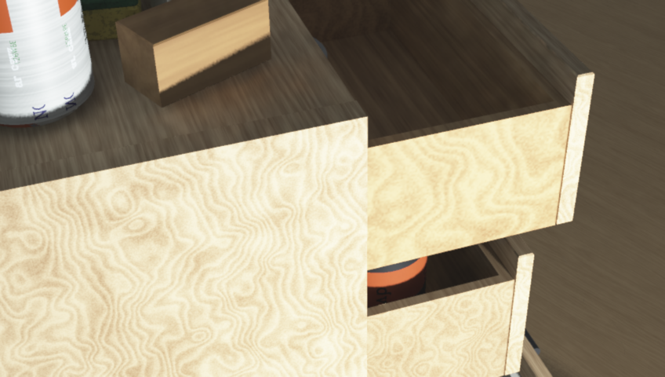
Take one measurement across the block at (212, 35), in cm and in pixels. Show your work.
Physical size ≈ 9.0 cm
Opposite edges: (123, 70), (268, 14)
Apparent size = √((268 − 123)² + (70 − 14)²) = 155 px
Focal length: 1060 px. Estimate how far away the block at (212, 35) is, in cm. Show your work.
Depth = focal length × physical size / apparent size = 1060 × 9.0 / 155 = 61.5 cm
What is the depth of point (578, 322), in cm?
239.6
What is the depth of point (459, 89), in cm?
82.3
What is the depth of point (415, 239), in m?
0.695
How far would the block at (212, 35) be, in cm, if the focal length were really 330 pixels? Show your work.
Depth = focal length × physical size / apparent size = 330 × 9.0 / 155 = 19.2 cm
